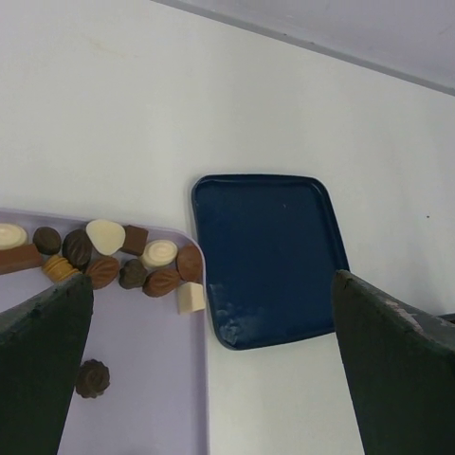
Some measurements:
If I widen the canvas only on the side opposite where the lid lies relative to the gripper, do I extend the left or right edge? Answer: left
In the camera's view, shifting the gripper which way, left or right, would widen the sideways gap to the lid? Answer: left
Moving sideways, through which edge could the tray located at (158, 379) leave the frame only after the longer trip: left or right? Answer: right
